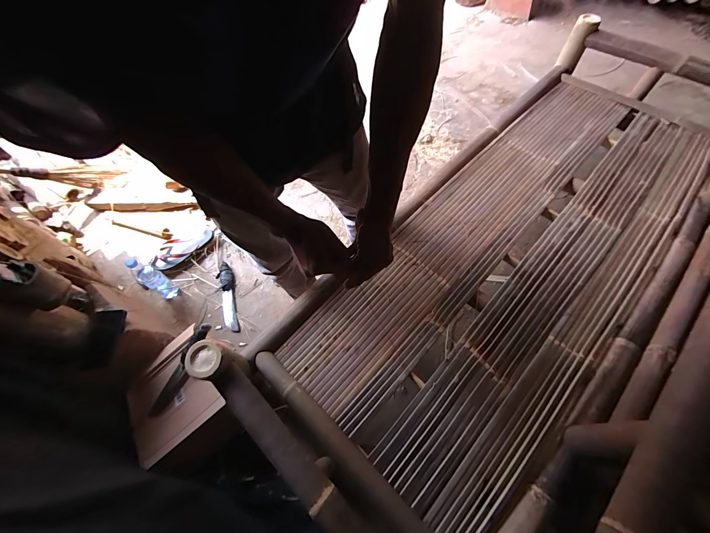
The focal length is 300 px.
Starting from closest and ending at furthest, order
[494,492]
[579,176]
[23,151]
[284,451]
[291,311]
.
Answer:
[284,451] < [494,492] < [291,311] < [579,176] < [23,151]

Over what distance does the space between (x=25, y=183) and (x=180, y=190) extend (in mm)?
764

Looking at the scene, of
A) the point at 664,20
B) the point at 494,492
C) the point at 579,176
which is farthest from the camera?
the point at 664,20

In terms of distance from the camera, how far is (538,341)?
28.76 inches

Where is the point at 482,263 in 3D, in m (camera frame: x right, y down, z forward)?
(0.351, -0.008, 0.832)

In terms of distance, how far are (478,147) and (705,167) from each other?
2.271ft

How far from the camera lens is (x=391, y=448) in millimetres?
647

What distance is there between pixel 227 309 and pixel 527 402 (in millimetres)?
1000

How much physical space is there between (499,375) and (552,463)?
18.2 centimetres

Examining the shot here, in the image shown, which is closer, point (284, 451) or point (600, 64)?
point (284, 451)

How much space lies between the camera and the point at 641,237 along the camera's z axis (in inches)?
33.08

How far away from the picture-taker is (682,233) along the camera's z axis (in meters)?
0.832

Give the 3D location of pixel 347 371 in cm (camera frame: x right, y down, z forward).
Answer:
(-1.7, 25.0, 72.5)

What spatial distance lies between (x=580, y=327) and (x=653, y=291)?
231 millimetres

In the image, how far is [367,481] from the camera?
0.633 meters

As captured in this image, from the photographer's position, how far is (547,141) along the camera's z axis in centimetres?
104.2

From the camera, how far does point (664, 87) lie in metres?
1.756

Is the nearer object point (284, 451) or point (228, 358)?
point (284, 451)

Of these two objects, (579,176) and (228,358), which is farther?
(579,176)

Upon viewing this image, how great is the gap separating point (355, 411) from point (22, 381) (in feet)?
2.690

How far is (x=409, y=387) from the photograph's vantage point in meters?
1.005

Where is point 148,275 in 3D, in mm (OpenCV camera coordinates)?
(-741, 32, 1089)

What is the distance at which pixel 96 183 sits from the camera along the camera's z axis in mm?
1460
